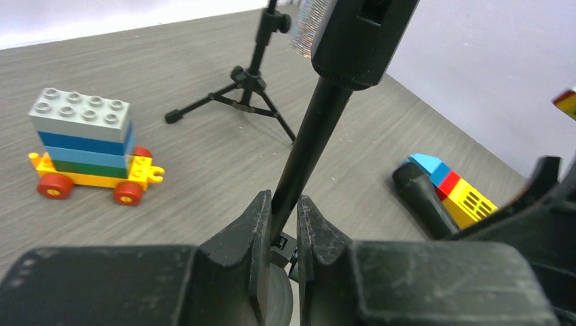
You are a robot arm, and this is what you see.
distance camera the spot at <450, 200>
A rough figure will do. 429 mm
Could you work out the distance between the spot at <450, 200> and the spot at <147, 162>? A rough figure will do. 410 mm
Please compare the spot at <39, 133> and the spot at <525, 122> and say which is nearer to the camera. the spot at <39, 133>
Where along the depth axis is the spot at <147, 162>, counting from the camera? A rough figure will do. 311 mm
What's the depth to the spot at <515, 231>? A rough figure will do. 190 mm
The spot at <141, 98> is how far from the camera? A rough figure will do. 399 mm
